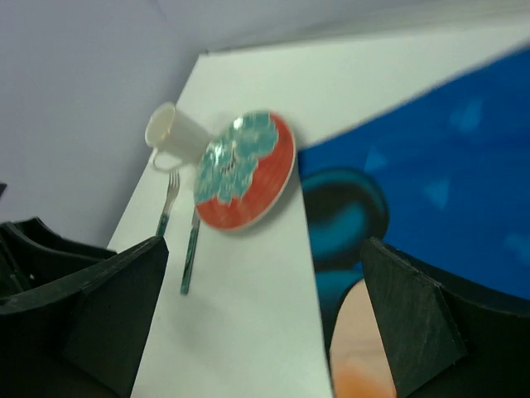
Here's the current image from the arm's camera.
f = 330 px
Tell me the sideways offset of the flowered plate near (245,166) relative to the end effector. 2.8 centimeters left
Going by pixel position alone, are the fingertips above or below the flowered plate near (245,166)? below
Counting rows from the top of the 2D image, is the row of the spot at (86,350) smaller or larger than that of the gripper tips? larger
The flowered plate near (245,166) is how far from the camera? 51.6 centimeters
